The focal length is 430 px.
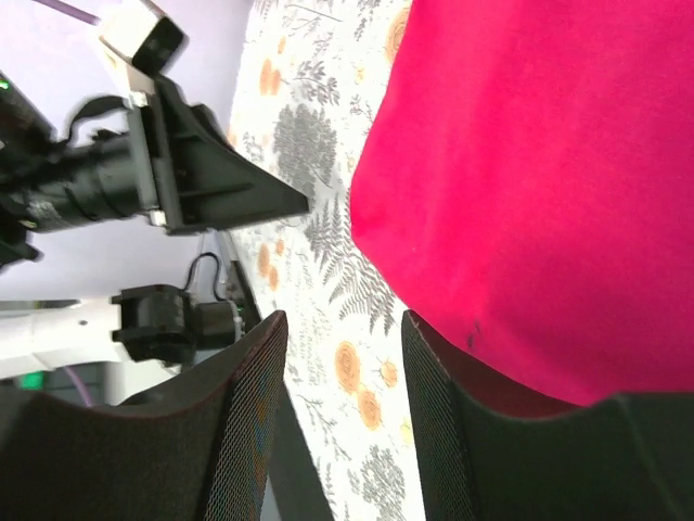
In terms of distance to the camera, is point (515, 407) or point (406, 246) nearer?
point (515, 407)

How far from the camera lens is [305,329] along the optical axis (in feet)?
1.320

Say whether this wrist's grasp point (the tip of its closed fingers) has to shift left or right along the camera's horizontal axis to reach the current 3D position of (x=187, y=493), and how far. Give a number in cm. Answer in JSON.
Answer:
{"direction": "left", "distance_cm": 2.3}

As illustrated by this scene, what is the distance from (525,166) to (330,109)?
23.7 cm

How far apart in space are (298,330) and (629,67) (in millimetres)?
338

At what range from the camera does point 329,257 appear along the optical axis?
362 millimetres

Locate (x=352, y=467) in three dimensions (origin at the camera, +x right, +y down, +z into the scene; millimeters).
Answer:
(4, 155, 326)

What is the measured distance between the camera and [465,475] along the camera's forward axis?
6.7cm

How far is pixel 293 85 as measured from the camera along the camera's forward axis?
43.2cm

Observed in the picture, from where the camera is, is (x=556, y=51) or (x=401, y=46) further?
(x=401, y=46)

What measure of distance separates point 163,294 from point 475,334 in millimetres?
409

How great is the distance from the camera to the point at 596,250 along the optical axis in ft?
0.448

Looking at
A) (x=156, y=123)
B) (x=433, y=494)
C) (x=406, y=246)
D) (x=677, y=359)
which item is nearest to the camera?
(x=433, y=494)

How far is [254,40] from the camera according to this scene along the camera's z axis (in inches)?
21.39

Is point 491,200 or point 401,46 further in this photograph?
point 401,46

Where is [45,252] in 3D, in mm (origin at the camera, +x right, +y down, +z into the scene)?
(-499, -22, 696)

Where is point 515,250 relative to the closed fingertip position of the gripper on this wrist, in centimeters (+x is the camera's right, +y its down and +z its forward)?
(6.6, -2.5, 1.3)

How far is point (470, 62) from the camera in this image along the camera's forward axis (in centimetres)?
18.7

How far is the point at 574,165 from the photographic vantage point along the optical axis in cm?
14.3

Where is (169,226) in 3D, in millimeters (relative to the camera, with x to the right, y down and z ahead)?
(-111, -25, 266)

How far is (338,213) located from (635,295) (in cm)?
24.4

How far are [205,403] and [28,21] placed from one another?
2.148ft

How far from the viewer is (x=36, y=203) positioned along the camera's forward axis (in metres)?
0.288

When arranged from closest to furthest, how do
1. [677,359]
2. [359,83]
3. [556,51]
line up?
[677,359] < [556,51] < [359,83]

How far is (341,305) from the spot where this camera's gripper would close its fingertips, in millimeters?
196

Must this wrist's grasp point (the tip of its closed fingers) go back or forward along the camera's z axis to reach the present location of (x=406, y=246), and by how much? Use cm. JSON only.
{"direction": "forward", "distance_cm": 7.2}

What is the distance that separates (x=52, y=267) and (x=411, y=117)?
73.2 cm
